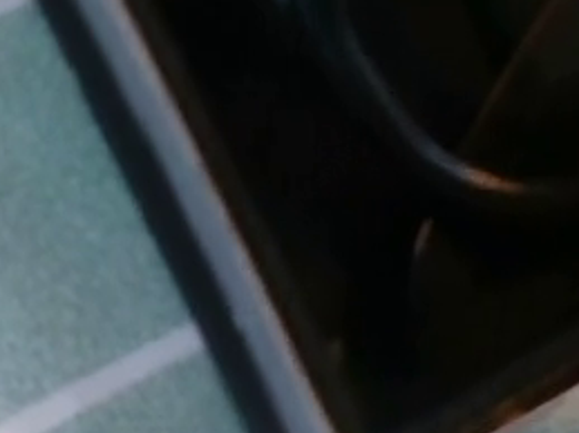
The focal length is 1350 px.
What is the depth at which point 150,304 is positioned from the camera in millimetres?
141

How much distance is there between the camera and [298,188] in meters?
0.138

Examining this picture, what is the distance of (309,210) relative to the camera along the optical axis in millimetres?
137

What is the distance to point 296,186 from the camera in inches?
5.44

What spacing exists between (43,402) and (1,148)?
28 millimetres

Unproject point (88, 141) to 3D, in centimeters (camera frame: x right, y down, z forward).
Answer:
(-2.2, -0.8, 14.5)

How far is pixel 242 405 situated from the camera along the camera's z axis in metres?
0.140

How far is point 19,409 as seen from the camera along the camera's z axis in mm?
139

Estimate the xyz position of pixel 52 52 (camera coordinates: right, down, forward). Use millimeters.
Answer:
(-26, -18, 147)

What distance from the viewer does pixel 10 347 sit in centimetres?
14.0

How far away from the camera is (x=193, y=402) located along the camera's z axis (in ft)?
0.458

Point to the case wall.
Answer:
(171,137)
